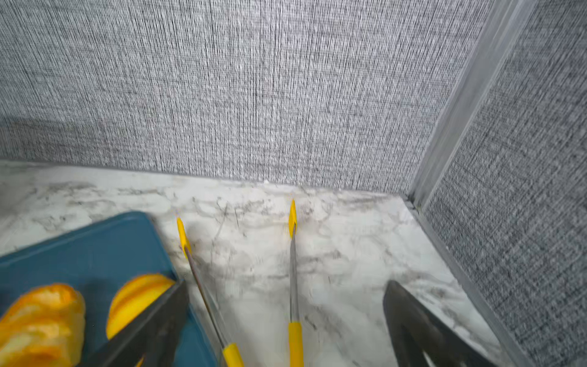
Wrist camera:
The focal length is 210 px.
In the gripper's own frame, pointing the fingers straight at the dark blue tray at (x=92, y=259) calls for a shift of 278 mm to the left and 139 mm down.
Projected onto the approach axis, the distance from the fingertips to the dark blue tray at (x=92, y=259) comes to 149 mm.
